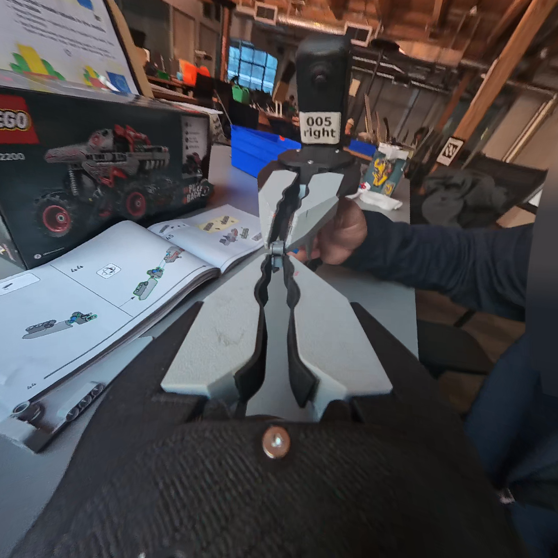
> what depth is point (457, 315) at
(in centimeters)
161.4
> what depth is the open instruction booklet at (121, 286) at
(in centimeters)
21.3
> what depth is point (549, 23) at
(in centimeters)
293.8
